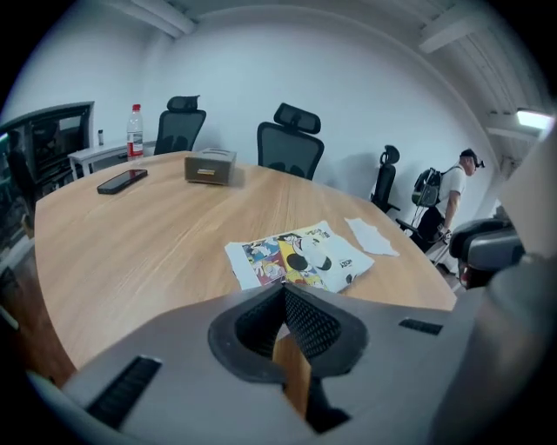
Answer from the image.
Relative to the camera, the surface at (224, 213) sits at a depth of 229 mm.
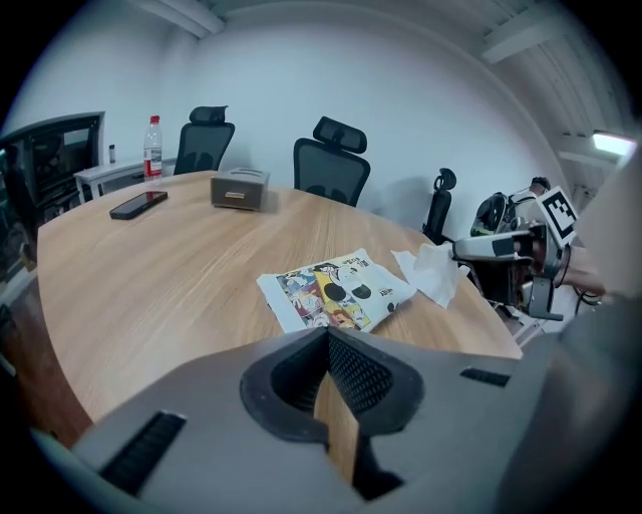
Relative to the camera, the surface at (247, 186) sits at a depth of 296 mm.
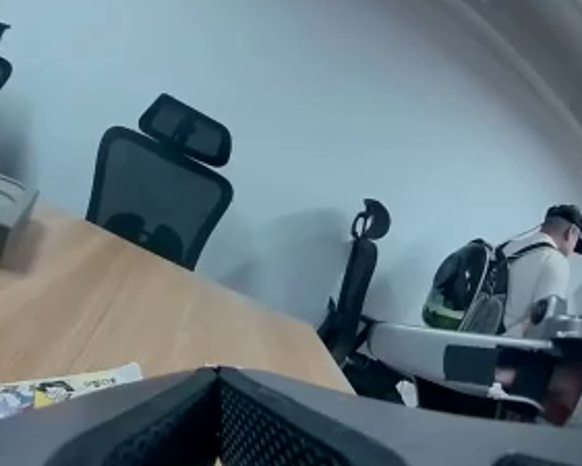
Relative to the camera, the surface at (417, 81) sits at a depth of 1731 mm.
